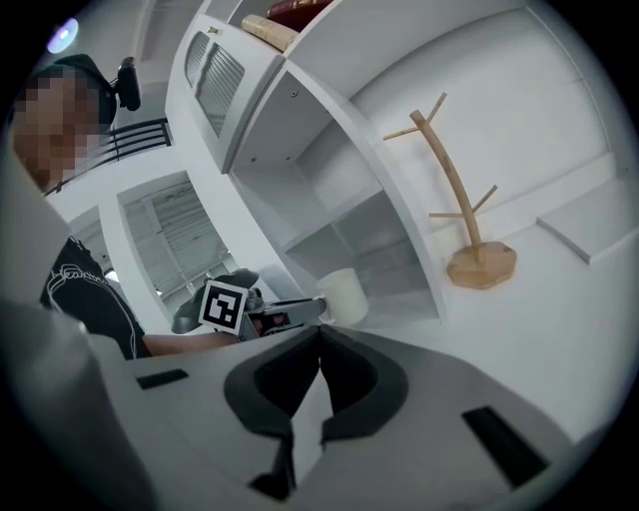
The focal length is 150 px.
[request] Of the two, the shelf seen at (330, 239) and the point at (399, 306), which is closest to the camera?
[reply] the point at (399, 306)
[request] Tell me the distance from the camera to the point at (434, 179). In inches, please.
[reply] 11.4 in
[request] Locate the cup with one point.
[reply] (344, 295)
